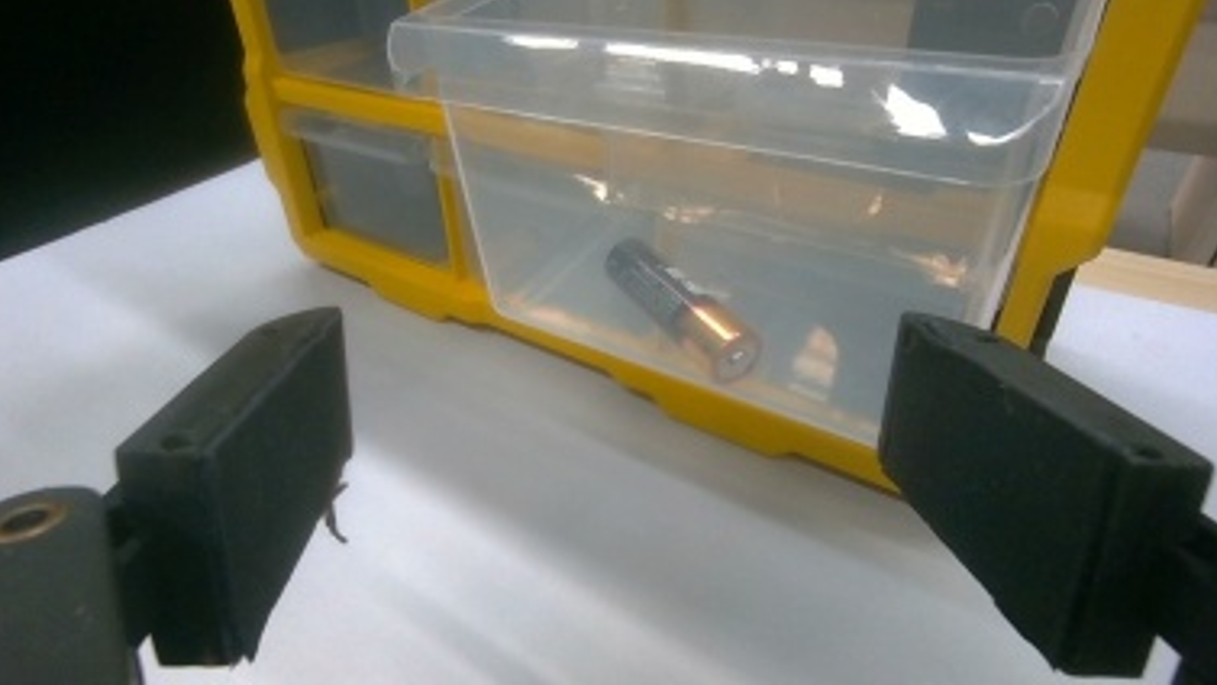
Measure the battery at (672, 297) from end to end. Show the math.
Physical size ≈ 3.8 cm
Endpoints: (617, 244), (747, 369)
Size in pixels = √((747 - 617)² + (369 - 244)²) = 180 px
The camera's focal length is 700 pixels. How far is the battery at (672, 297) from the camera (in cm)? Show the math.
Distance = focal length · physical size / size in pixels = 700 · 3.8 / 180 = 14.8 cm
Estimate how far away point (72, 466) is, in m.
0.313
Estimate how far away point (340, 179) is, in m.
0.407
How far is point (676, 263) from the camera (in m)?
0.145
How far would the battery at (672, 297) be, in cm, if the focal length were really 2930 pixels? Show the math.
Distance = focal length · physical size / size in pixels = 2930 · 3.8 / 180 = 61.9 cm
